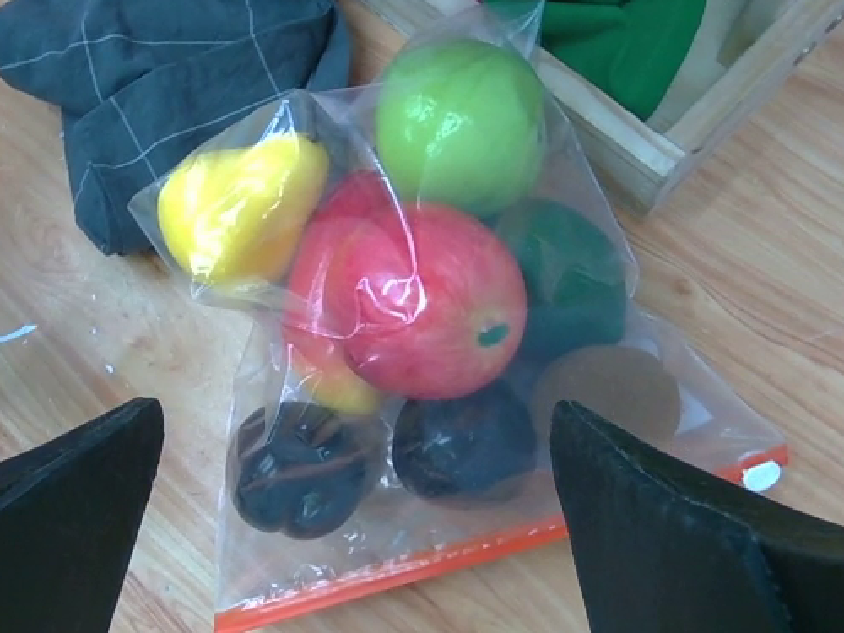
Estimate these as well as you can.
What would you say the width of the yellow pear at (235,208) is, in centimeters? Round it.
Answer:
8
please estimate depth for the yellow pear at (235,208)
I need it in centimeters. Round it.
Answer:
29
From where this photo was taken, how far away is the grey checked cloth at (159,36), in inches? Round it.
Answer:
15
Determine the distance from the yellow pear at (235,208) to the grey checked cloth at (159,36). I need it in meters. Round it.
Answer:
0.17
